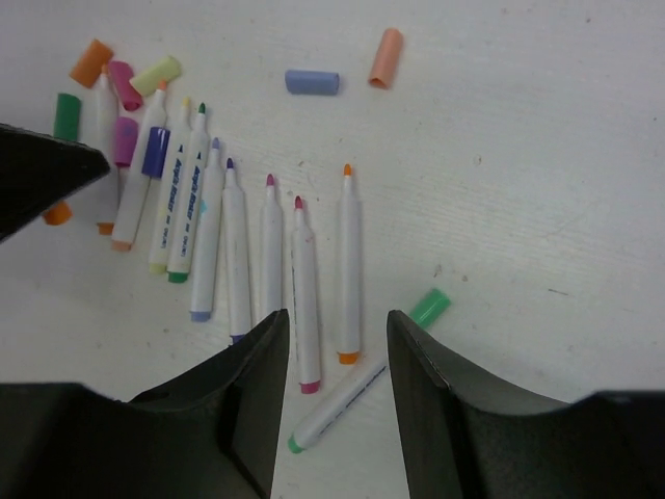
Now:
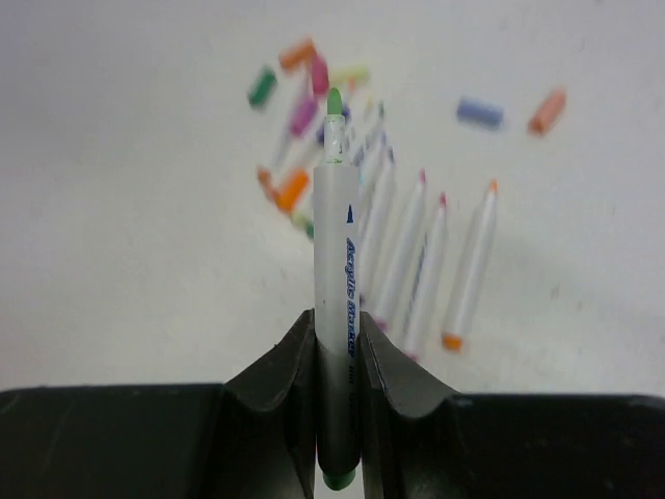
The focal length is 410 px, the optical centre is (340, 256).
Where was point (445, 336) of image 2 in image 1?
[338, 352]
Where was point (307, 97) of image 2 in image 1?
[120, 117]
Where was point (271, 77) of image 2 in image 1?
[75, 106]
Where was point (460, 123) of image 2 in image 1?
[294, 97]
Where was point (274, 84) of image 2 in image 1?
[82, 110]
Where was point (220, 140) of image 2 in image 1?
hidden
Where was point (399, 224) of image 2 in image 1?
[261, 241]
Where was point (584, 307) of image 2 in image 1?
[470, 278]
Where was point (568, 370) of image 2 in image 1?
[468, 350]
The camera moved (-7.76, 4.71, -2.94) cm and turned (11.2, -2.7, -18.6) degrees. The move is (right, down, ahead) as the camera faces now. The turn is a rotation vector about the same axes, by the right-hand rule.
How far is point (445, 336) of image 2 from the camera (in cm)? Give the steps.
In image 1: (338, 352)
Lens distortion: small
Corrected for the turn = (338, 352) rotated by (-11.2, 2.7, 18.6) degrees = (311, 437)
Shift in x = 311 − 445 = -134 px
Pixels from centre = 311 − 340 = -29 px
Depth = (focal length × move right − pixels from centre × move ahead) / shift = (410 × (-7.76) − (-29) × (-2.94)) / (-134) = (-3181.6 − 85.26) / (-134) = -3266.86 / (-134) = 24.4 cm
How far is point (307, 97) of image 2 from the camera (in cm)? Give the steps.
In image 1: (120, 117)
Lens distortion: small
Corrected for the turn = (120, 117) rotated by (-11.2, 2.7, 18.6) degrees = (195, 148)
Shift in x = 195 − 307 = -112 px
Pixels from centre = 195 − 340 = -145 px
Depth = (focal length × move right − pixels from centre × move ahead) / shift = (410 × (-7.76) − (-145) × (-2.94)) / (-112) = (-3181.6 − 426.3) / (-112) = -3607.9 / (-112) = 32.2 cm
